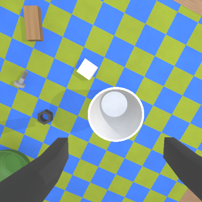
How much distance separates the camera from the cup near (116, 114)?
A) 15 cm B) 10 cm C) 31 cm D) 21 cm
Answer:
C
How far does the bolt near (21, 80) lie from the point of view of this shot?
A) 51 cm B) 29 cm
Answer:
B
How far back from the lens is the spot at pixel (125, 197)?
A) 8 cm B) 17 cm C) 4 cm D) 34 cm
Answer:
D
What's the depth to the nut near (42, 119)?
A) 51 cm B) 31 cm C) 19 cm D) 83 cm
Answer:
B
